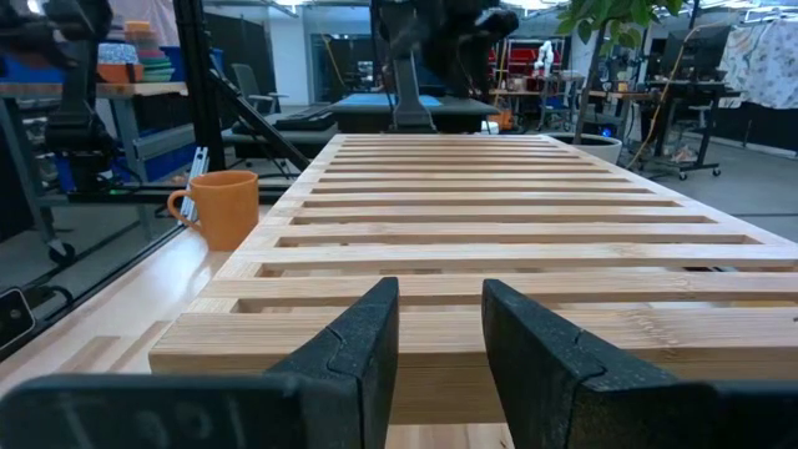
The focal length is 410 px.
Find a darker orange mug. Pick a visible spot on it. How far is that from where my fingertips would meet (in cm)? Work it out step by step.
Where the fingertips would meet: at (445, 295), depth ≈ 10.9 cm
Darker orange mug: at (225, 208), depth ≈ 57.4 cm
Forward = object depth - fingertip depth = 57.4 - 10.9 = 46.5 cm
Right of the fingertips ≈ -26.8 cm
Down from the fingertips ≈ -4.4 cm
Total distance = sqrt(forward^2 + right^2 + down^2) = sqrt(46.5^2 + (-26.8)^2 + (-4.4)^2) = 53.9 cm
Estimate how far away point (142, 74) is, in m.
2.922
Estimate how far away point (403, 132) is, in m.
0.721
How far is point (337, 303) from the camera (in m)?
0.134
